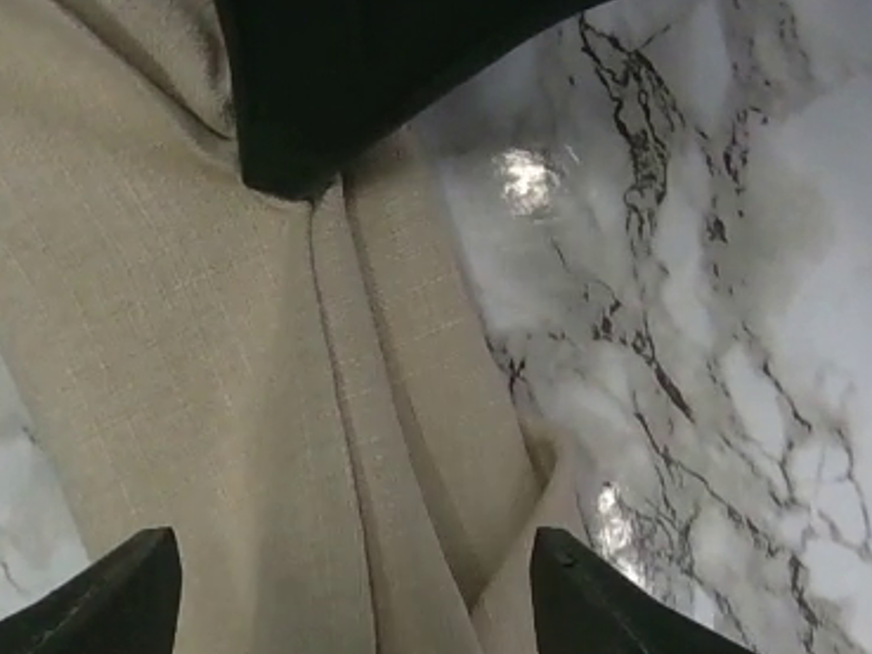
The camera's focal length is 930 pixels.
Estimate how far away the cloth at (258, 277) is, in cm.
18.4
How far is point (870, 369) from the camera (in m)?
0.183
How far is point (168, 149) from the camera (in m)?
0.175
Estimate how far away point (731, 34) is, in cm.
17.6
